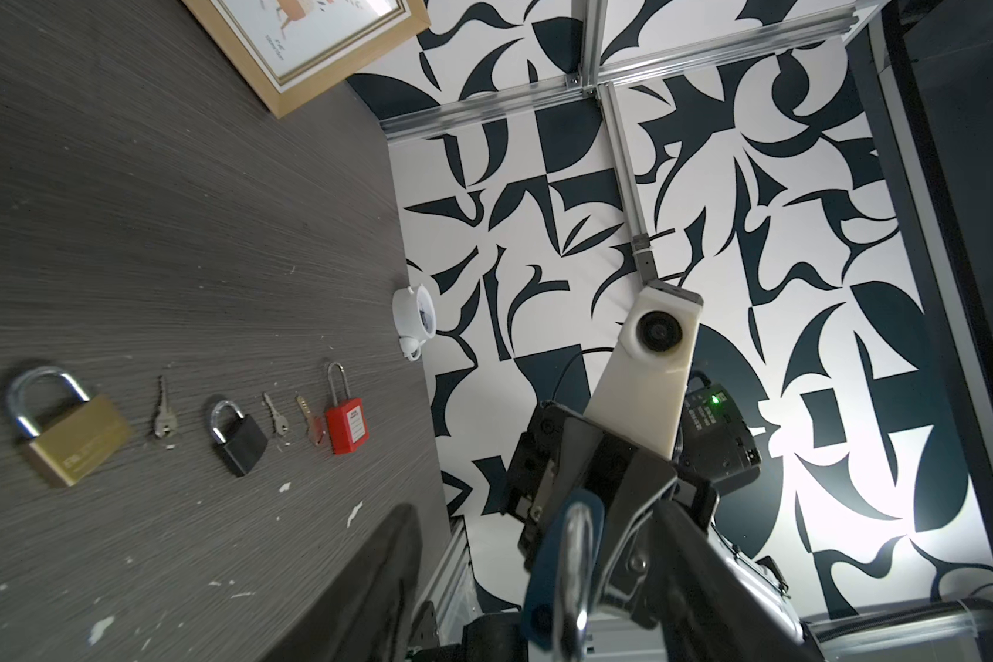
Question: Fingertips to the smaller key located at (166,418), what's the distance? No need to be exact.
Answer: The smaller key located at (166,418) lies roughly 27 cm from the fingertips.

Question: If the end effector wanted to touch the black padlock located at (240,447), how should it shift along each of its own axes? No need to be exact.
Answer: Measured from the fingertips in the end effector's frame, the black padlock located at (240,447) lies 21 cm to the left, 13 cm down and 15 cm forward.

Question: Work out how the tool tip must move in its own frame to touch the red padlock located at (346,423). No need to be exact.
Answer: In the end effector's frame, the offset from the fingertips to the red padlock located at (346,423) is 19 cm to the left, 20 cm down and 25 cm forward.

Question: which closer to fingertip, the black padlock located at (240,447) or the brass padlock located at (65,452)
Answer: Of the black padlock located at (240,447) and the brass padlock located at (65,452), the one the claw is nearest to is the brass padlock.

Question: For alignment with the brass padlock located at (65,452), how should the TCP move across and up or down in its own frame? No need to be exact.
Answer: The in-plane displacement from the gripper axis to the brass padlock located at (65,452) amounts to 22 cm to the left and 6 cm down.

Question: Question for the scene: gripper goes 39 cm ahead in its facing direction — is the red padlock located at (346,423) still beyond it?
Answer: no

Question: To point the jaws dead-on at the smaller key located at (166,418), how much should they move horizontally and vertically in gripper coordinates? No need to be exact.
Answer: The in-plane displacement from the gripper axis to the smaller key located at (166,418) amounts to 22 cm to the left and 8 cm down.

